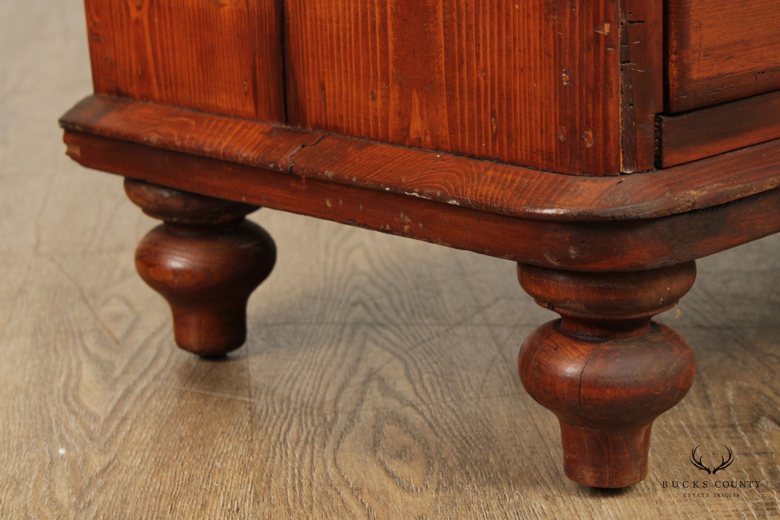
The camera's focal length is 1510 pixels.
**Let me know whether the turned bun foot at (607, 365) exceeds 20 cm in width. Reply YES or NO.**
NO

